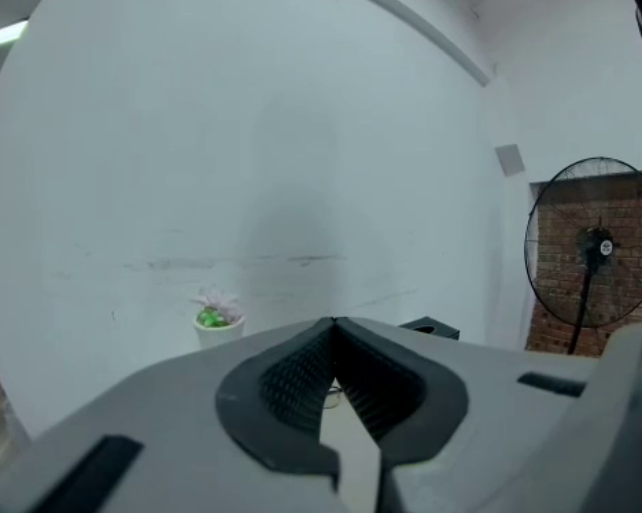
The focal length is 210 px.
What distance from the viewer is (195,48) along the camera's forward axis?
30.8 cm

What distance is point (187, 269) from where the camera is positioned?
1.348 ft

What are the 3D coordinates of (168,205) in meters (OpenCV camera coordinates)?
(-0.324, -0.097, 0.373)

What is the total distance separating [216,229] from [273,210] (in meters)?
0.137

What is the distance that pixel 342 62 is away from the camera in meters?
0.470

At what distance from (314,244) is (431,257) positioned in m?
0.476

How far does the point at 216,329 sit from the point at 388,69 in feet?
2.995

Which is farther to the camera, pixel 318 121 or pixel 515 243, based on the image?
pixel 515 243

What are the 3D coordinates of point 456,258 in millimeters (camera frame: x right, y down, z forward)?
(582, 26, 807)

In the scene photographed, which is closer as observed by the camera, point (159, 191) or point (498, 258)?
point (159, 191)

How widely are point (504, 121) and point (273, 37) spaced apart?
1.428 meters

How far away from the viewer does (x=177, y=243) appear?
0.395 m

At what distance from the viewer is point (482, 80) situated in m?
0.832

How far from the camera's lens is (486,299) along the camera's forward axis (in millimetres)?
1020

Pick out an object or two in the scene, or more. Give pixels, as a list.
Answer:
- standing fan (596, 242)

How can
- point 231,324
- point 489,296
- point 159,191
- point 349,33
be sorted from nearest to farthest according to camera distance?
point 231,324 → point 159,191 → point 349,33 → point 489,296

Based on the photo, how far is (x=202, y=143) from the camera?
377mm

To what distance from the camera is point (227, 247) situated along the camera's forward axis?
0.440 metres
